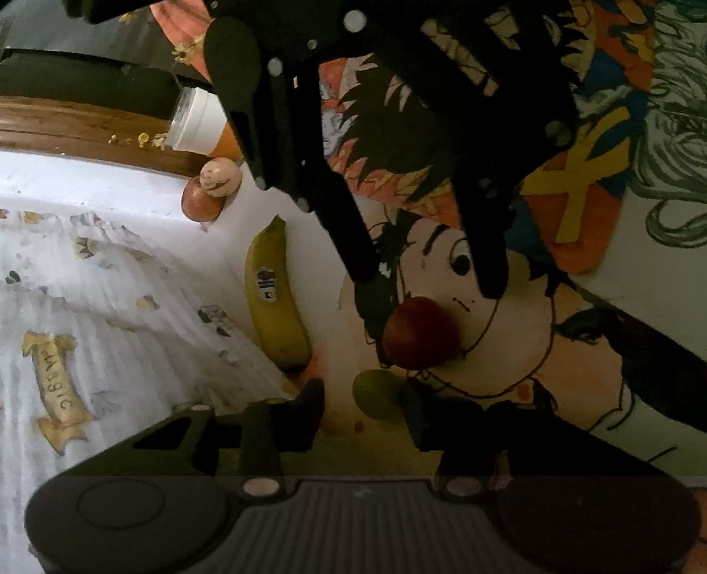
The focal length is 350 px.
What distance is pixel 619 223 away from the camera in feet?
0.307

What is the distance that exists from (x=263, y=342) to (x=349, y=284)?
0.236 feet

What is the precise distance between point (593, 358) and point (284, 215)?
0.844 ft

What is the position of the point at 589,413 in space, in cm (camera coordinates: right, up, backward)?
(8.5, -4.5, -9.8)

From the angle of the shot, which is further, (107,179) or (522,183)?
(107,179)

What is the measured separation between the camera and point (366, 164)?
0.703 ft

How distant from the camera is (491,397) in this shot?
0.431ft

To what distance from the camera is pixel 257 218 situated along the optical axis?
0.339 metres

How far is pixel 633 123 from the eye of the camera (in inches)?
3.50

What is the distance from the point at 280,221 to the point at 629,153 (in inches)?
9.98

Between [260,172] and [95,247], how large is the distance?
6.95 inches

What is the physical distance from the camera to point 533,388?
118 mm

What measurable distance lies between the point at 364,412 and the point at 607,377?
113 millimetres

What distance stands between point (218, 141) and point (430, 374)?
36.4 centimetres

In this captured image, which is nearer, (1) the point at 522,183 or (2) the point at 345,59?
(1) the point at 522,183

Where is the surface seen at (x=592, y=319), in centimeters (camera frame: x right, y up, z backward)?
(8.6, -1.1, -10.3)

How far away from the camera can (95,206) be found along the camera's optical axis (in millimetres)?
396

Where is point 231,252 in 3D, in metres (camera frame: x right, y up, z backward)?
(-0.141, 0.041, -0.382)

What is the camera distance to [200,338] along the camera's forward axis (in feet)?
0.646

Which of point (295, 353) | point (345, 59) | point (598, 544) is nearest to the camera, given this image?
point (598, 544)

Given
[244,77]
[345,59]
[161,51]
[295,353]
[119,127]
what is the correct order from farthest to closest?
[161,51] > [119,127] > [345,59] > [295,353] > [244,77]

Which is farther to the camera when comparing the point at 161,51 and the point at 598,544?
the point at 161,51

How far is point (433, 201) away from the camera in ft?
0.550
